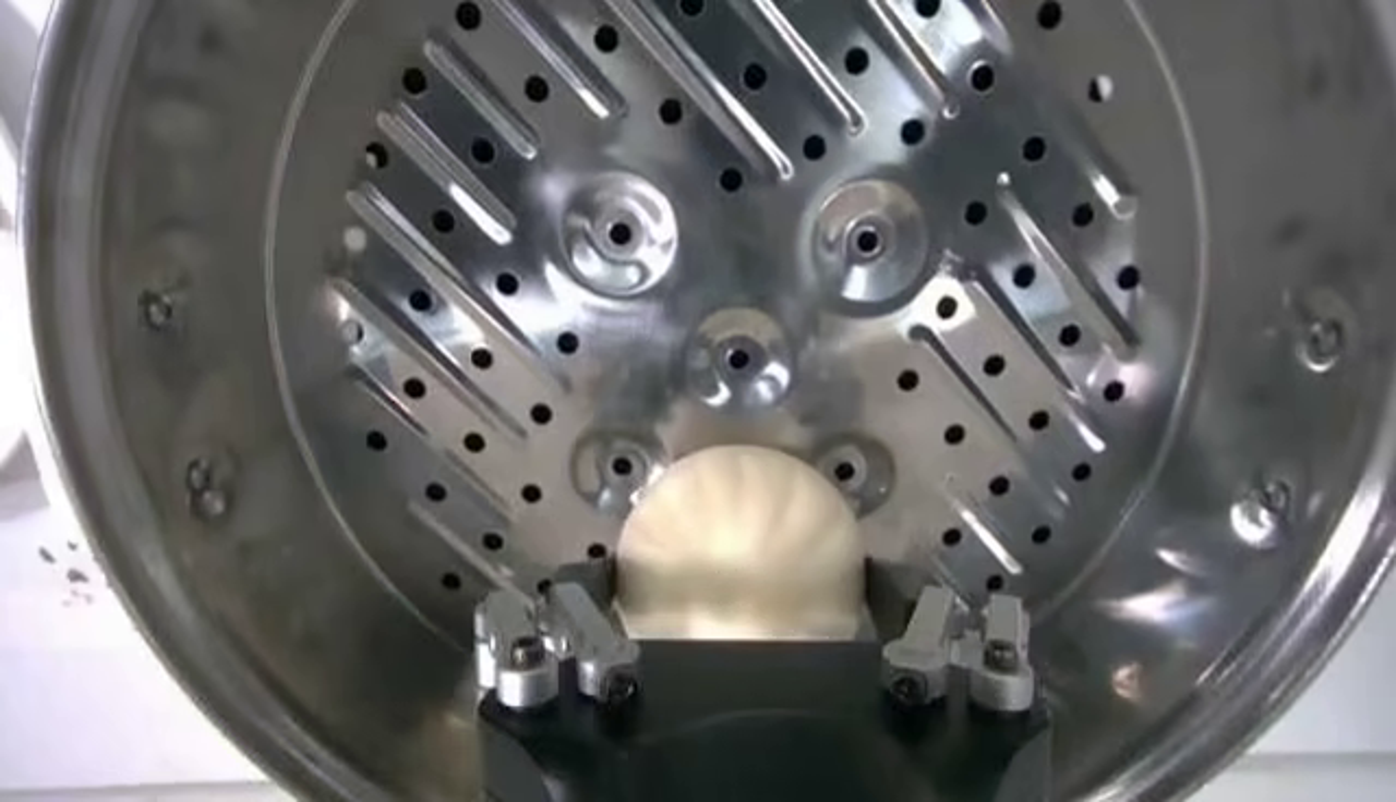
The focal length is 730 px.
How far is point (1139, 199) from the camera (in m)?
0.205
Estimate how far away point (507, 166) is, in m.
0.204
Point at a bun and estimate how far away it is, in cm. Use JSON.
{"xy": [738, 550], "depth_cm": 22.7}
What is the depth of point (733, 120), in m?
0.201
